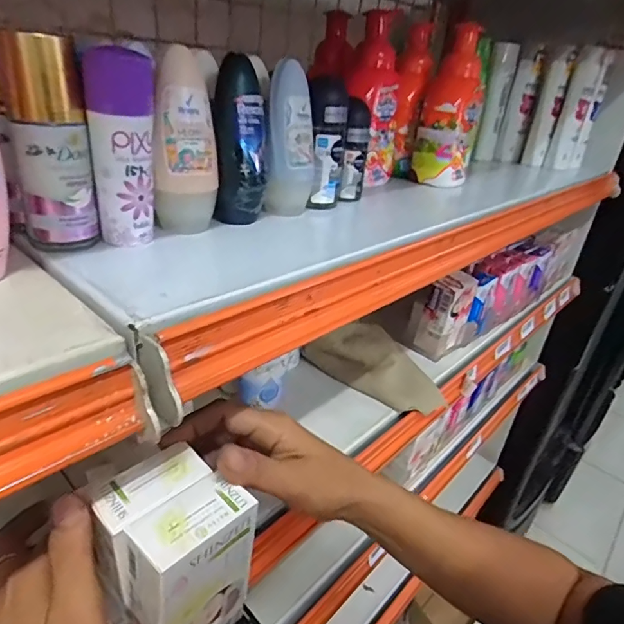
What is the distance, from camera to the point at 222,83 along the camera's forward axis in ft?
1.011

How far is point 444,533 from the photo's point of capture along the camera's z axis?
0.327 meters

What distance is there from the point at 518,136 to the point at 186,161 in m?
0.653

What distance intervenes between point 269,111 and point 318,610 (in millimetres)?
491

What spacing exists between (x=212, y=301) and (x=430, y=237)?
20.6 cm

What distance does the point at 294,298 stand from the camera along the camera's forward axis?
10.47 inches

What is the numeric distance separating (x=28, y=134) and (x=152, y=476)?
0.192 m

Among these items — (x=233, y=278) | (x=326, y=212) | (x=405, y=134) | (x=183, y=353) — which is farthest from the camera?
(x=405, y=134)

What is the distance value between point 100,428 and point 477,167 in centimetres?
76.3

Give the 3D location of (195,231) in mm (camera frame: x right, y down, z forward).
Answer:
(-81, -56, 322)

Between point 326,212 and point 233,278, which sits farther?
point 326,212

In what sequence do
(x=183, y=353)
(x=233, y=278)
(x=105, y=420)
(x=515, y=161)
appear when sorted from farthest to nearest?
(x=515, y=161) > (x=233, y=278) > (x=183, y=353) > (x=105, y=420)

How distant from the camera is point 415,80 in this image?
21.12 inches

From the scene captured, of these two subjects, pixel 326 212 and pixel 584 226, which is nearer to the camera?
pixel 326 212

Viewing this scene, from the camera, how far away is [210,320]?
22.6cm

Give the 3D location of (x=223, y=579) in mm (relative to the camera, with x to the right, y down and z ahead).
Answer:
(-51, 154, 266)

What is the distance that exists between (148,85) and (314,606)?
509 millimetres

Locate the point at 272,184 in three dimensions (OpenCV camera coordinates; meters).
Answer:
(-0.030, -0.098, 0.355)

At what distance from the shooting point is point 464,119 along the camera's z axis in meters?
0.502

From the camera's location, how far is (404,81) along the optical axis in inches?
21.63

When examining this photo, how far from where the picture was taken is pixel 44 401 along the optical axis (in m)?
0.175

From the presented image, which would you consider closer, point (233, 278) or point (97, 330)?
point (97, 330)

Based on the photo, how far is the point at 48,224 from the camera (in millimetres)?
258
